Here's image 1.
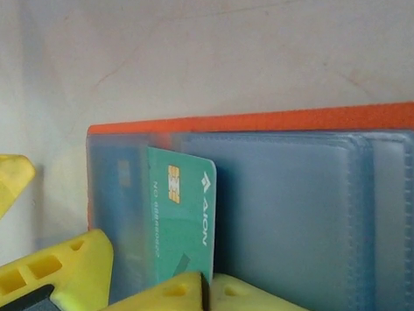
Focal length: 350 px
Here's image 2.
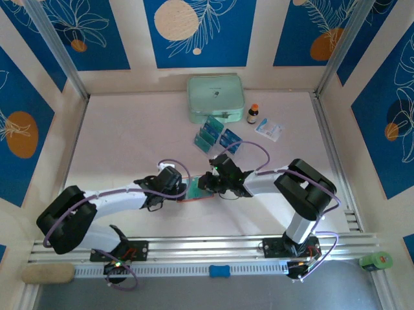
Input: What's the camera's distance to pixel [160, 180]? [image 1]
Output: Roughly 116 millimeters
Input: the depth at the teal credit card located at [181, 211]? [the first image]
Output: Roughly 105 millimeters
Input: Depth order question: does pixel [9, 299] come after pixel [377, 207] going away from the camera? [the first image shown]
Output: Yes
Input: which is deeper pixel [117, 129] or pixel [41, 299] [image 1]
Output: Pixel [117, 129]
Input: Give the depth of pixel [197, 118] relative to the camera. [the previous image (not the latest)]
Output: Roughly 110 millimeters
